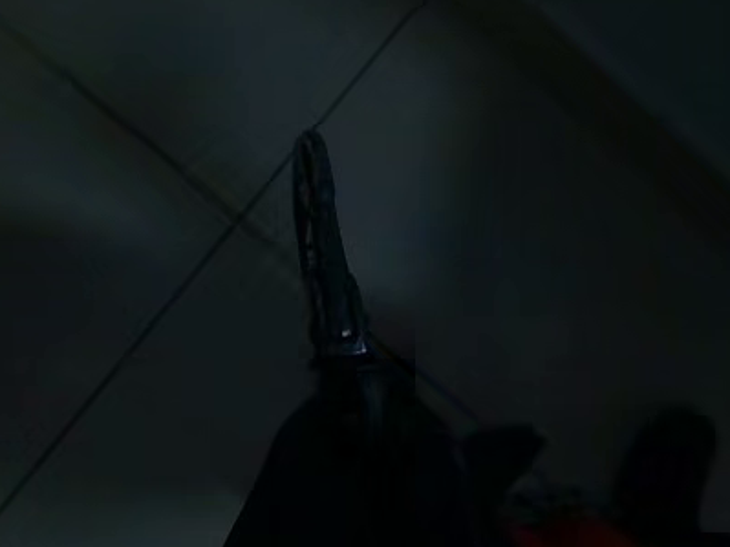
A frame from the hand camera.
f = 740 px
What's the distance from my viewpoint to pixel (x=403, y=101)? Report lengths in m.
0.594 m
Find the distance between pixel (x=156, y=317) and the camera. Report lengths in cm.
58.0 cm
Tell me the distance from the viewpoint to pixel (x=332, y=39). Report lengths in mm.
583 mm
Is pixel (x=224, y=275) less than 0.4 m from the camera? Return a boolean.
false
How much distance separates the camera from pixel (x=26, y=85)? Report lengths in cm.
56.1 cm
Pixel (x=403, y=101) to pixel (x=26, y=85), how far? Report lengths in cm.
29.6 cm
